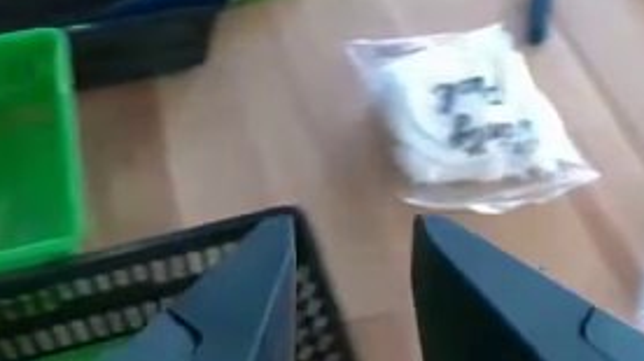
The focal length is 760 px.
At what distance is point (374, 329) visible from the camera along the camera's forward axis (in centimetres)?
31.7

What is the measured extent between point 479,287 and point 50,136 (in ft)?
1.031

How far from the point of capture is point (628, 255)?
342 millimetres

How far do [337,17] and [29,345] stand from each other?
0.765 feet

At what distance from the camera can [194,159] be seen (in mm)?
359

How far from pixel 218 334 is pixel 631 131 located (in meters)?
0.353

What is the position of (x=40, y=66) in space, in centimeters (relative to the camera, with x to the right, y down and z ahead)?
(-12.7, -5.2, 33.2)

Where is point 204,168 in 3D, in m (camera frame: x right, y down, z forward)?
(-0.056, -0.006, 0.357)

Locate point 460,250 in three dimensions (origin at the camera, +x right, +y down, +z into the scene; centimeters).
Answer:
(1.6, 0.8, 9.2)

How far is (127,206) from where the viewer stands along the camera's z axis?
0.344 metres

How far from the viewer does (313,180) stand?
35.6cm

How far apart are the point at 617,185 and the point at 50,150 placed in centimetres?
26.9

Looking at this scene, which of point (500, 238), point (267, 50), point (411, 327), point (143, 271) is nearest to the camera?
point (143, 271)

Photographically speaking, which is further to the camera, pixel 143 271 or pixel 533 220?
pixel 533 220

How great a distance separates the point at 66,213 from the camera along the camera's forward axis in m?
0.281

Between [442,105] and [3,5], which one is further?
[3,5]

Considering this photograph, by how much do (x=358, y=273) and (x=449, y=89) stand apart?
0.320ft

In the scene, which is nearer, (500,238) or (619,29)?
(500,238)

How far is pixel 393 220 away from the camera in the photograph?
0.346 metres

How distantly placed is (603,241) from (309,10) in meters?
0.195

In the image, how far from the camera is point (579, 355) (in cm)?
6.7

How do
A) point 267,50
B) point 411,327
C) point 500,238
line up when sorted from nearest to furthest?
point 411,327, point 500,238, point 267,50

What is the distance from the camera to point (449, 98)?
354mm
